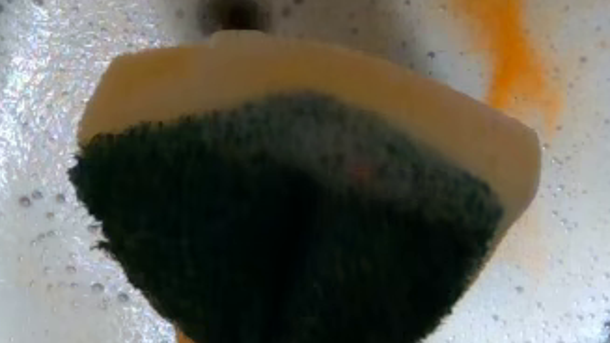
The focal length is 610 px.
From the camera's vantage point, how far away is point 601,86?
0.454ft

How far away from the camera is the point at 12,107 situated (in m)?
0.132

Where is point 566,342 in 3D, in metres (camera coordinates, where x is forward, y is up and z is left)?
(0.175, -0.048, -0.073)

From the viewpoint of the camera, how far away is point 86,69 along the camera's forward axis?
0.129 metres

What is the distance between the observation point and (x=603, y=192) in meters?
0.152

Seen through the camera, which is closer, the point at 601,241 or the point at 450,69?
the point at 450,69

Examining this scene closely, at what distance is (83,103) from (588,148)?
0.385 ft

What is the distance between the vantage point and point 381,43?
0.426 feet

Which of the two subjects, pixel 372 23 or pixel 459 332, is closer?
pixel 372 23

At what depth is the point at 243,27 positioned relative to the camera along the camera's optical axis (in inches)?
4.98

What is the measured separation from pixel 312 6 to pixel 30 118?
6.8cm

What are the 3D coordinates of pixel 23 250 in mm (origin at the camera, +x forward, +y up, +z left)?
(150, -20, 72)

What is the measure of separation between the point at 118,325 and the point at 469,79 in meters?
0.111

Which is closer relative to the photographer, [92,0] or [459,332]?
[92,0]

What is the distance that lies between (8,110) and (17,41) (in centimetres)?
1.7

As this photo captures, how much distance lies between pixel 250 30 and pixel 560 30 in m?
0.066

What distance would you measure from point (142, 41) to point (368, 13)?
48 millimetres

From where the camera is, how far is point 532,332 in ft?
0.568

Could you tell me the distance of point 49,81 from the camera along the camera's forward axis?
129 millimetres

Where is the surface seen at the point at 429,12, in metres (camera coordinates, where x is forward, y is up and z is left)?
(0.127, 0.034, -0.026)

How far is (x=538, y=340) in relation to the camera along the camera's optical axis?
0.573 ft
